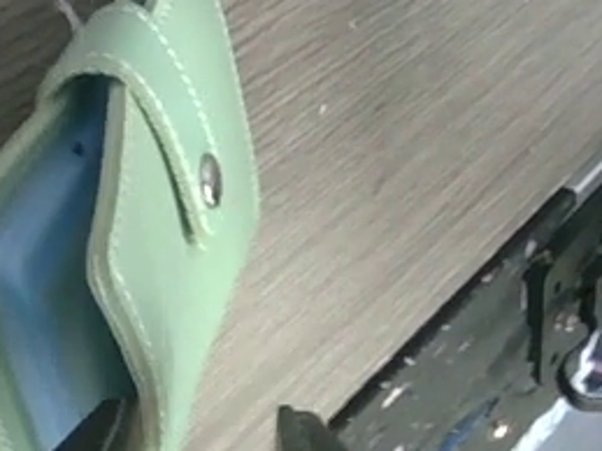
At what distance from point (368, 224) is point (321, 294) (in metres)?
0.027

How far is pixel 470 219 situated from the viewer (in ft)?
1.200

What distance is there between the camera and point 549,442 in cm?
49.7

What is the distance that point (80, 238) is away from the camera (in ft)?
0.489

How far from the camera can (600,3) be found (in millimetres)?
397

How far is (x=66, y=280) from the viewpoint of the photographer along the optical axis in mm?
146

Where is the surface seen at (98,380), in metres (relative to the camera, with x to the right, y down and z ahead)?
(-0.031, 0.024, 0.151)

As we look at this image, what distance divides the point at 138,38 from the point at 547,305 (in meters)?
0.289

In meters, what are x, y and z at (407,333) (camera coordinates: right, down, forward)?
(0.036, 0.038, 0.353)

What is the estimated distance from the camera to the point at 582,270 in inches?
17.30

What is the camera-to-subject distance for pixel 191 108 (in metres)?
0.184

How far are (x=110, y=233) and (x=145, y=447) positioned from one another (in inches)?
1.23

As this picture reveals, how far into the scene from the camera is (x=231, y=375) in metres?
0.278

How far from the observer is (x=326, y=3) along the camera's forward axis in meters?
0.264

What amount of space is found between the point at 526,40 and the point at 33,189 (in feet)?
0.814

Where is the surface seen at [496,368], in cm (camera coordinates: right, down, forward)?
(7.9, 6.0, 41.9)

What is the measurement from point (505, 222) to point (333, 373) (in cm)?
10.7
